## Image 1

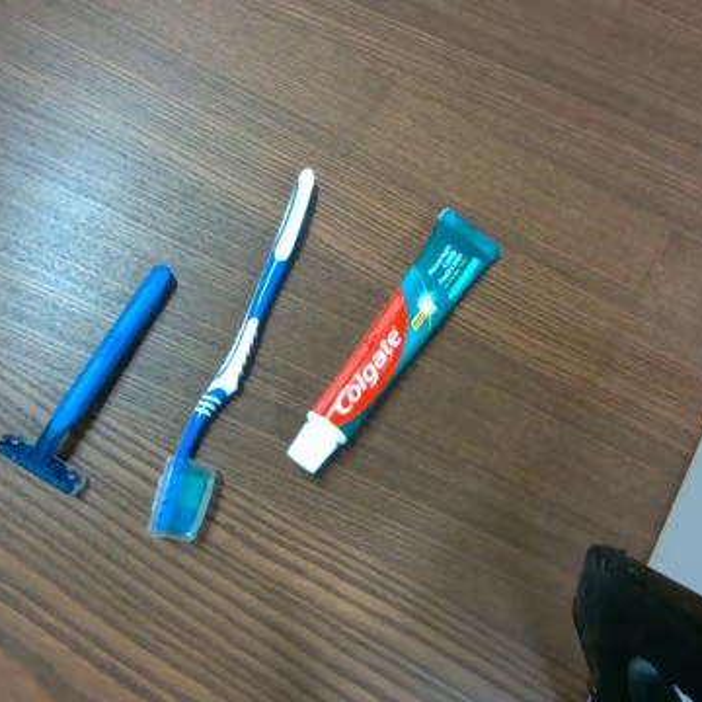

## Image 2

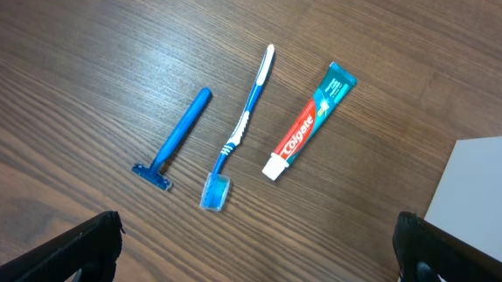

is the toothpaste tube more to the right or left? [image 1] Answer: Right.
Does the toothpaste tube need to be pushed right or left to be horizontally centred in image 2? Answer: Left.
